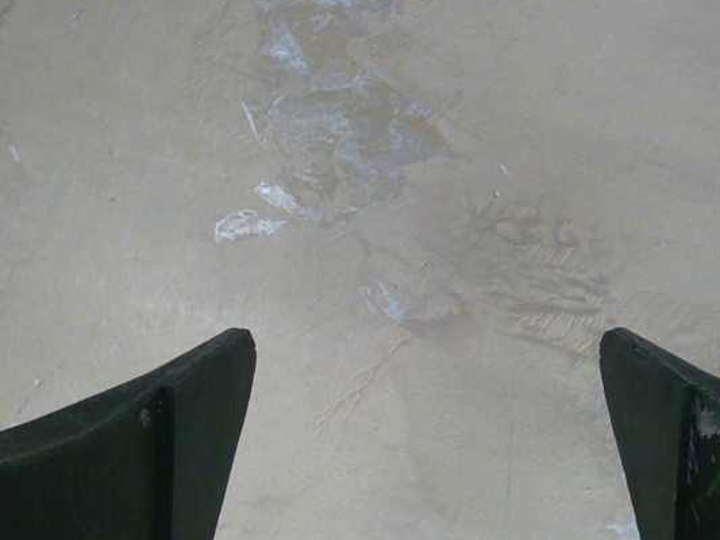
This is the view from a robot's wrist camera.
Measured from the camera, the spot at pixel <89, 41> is 0.304 m away.
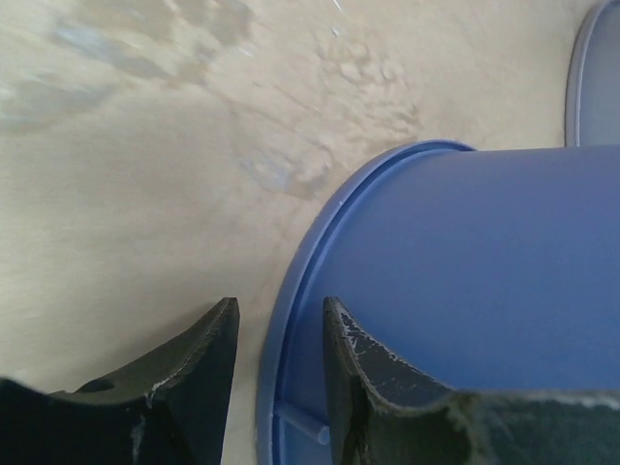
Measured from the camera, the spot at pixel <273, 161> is 0.165 m away.
